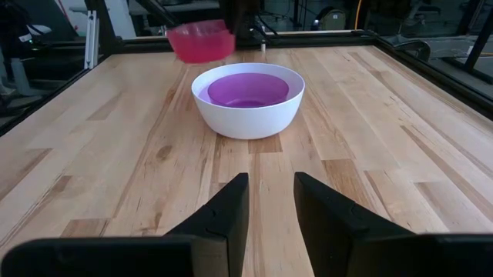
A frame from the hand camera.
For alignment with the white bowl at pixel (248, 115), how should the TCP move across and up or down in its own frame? Left by 1.5cm, then down by 2.6cm.
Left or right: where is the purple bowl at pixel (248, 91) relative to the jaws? Left.
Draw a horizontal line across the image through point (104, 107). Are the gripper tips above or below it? Below.
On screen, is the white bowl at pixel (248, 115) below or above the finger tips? Above.
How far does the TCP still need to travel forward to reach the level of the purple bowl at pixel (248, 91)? 33.0cm.
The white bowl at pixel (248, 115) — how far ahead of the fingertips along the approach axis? 20.6cm.
